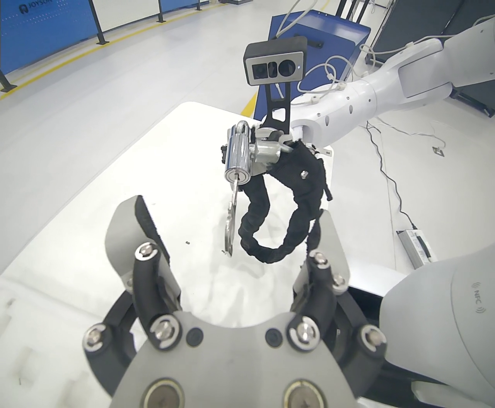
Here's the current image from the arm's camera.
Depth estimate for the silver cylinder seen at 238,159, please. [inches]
5.0 in.
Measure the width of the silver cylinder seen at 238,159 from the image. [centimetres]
1.7 cm or so.
